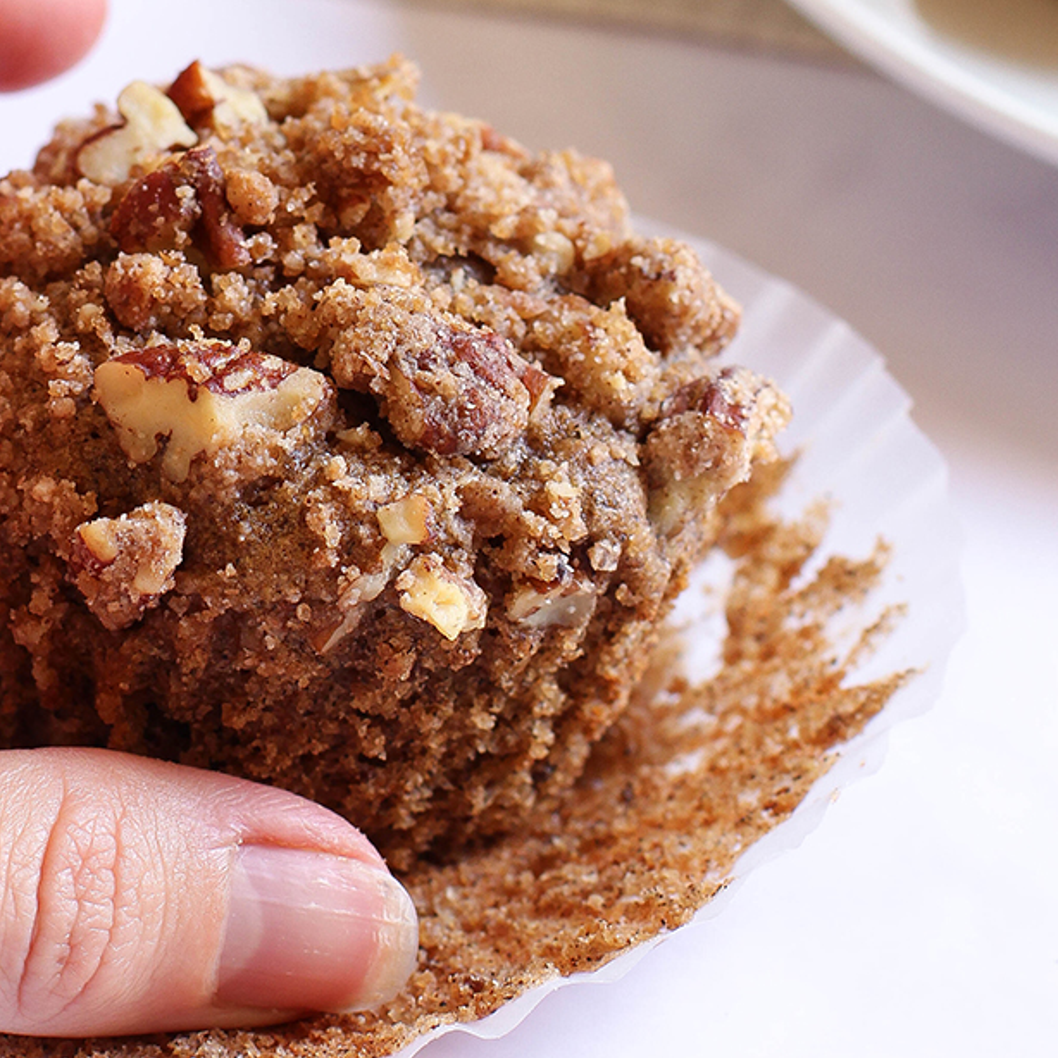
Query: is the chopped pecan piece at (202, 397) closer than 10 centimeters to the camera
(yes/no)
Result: no
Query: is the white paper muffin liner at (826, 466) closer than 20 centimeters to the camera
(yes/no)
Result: no
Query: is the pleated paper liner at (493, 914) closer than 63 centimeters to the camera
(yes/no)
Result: yes
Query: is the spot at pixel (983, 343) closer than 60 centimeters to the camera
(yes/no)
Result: yes
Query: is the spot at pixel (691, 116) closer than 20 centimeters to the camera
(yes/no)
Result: no
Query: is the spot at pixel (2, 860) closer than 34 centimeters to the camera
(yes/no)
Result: yes
